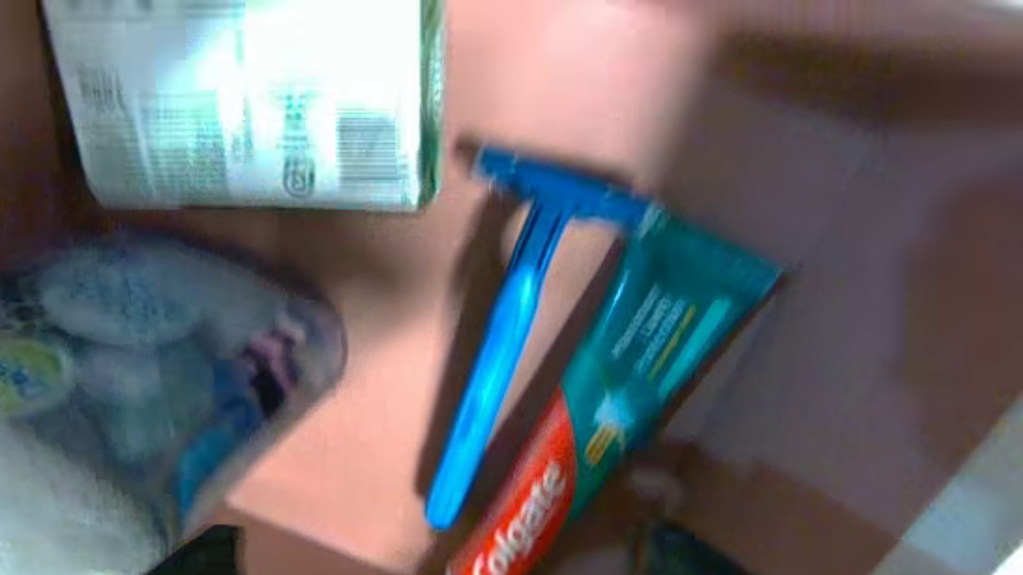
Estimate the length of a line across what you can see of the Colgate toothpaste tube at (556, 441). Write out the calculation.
Actual size ≈ 12.1 cm
Edges: (447, 573), (721, 242)
Size in the image = √((721 − 447)² + (573 − 242)²) = 430 px
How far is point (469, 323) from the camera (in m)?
0.171
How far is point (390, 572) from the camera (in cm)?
21.5
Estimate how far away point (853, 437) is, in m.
0.103
